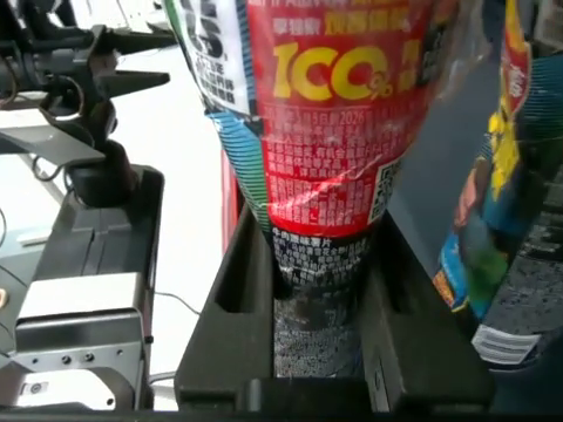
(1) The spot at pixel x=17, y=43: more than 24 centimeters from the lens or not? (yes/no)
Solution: Yes.
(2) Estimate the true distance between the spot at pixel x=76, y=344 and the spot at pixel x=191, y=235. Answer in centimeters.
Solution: Approximately 100.3 centimeters.
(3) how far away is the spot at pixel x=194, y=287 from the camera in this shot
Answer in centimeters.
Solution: Approximately 128.0 centimeters.
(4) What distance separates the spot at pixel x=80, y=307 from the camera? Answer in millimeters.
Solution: Approximately 452 millimeters.
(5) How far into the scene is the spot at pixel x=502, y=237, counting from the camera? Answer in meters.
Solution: Approximately 0.140 meters.
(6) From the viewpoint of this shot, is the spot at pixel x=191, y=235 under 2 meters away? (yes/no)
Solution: Yes.
